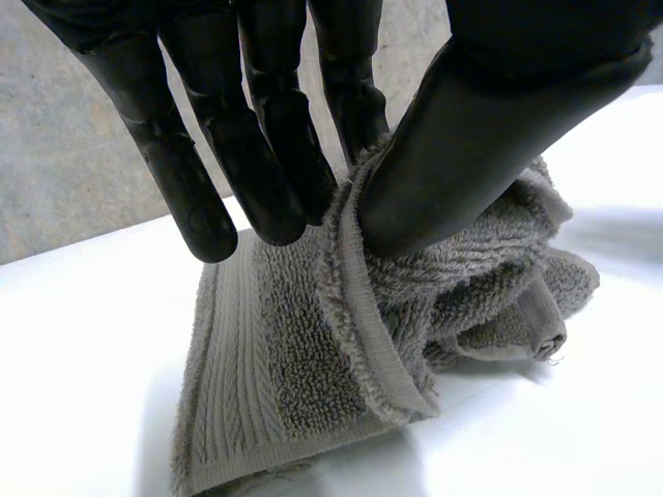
Point (64, 67) sits 522 mm from the camera.
The 3D distance between point (125, 179) and point (64, 67) comes to 156 mm.
The distance between the lens and point (142, 256) is 491 mm.
From where the picture was taken, point (411, 40) is about 685 mm away.
In this image, the depth of point (13, 316) is roughly 404 mm.
The distance from the camera to point (57, 192) comes out to 562 mm.
